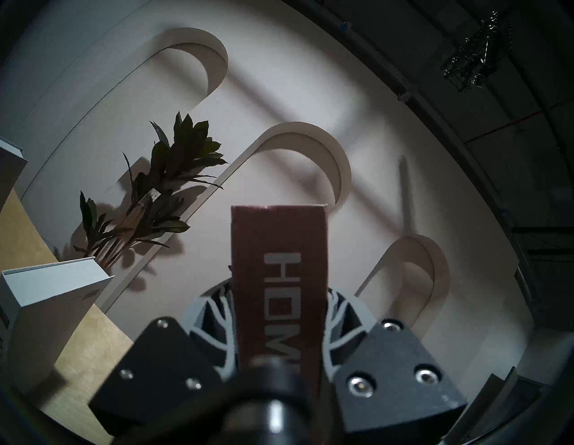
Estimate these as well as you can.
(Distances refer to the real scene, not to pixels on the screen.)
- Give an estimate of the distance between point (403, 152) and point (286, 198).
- 1.07 meters
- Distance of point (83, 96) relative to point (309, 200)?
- 2.00 meters
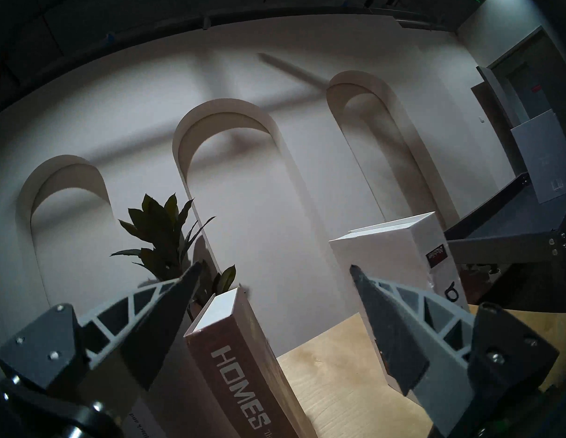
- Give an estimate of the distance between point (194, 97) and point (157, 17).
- 2.59 meters
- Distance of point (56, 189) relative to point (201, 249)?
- 1.29 meters
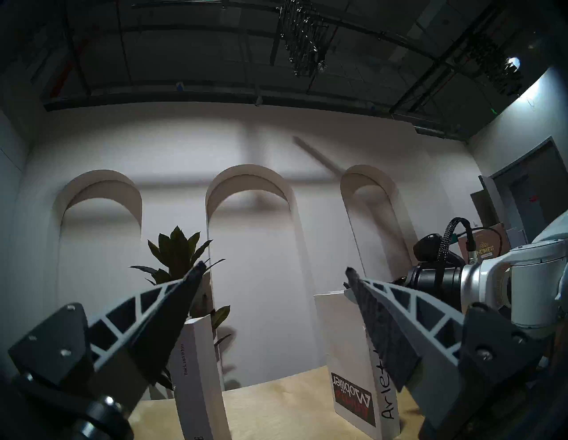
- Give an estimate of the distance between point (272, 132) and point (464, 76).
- 5.43 meters
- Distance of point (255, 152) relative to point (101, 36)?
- 3.25 meters
